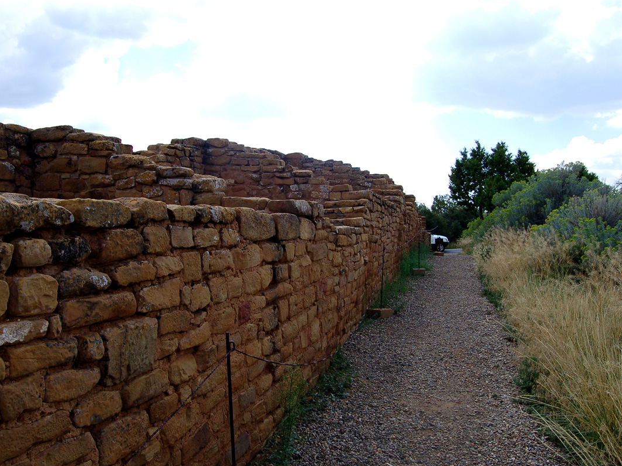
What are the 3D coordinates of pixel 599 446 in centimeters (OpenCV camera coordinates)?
(219, 162, 364)

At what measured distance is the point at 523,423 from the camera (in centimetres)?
428

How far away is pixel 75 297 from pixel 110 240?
35cm

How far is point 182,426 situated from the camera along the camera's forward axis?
2.82 metres

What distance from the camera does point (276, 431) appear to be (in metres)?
4.12

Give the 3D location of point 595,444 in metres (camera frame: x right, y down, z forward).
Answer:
(2.13, 1.59, 3.60)

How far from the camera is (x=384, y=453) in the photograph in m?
3.91

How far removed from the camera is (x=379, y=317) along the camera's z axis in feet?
26.6

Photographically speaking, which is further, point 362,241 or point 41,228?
point 362,241

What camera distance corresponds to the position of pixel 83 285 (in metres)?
2.16

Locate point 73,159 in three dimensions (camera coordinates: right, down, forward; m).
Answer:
(-3.08, -0.95, 5.87)

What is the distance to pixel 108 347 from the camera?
7.37 ft

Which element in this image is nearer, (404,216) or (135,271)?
(135,271)

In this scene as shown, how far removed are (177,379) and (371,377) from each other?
10.6ft

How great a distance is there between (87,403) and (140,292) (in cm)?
62

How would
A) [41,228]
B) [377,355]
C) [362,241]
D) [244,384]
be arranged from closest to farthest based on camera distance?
[41,228] < [244,384] < [377,355] < [362,241]

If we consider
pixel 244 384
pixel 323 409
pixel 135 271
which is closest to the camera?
pixel 135 271

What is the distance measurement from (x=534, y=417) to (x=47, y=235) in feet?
14.1

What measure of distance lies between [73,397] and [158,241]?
95 cm

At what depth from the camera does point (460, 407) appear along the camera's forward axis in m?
4.76

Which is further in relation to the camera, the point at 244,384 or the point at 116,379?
the point at 244,384

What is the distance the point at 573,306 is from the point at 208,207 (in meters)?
4.65

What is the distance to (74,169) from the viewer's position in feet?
19.3
